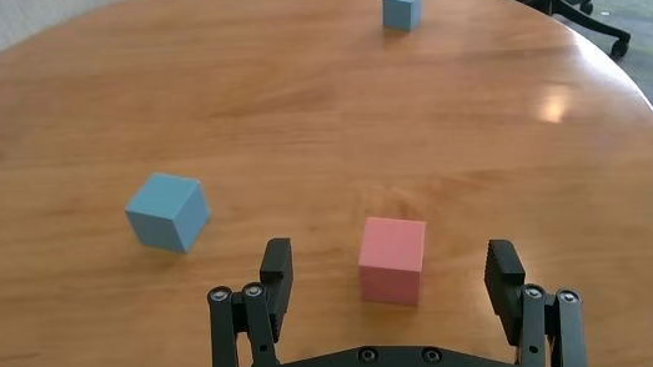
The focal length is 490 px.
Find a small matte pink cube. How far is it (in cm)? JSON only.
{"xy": [391, 255], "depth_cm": 23.4}
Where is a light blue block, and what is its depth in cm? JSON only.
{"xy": [402, 3], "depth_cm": 45.9}
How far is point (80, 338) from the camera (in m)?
0.24
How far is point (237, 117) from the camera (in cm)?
37.8
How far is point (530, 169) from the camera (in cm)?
32.0
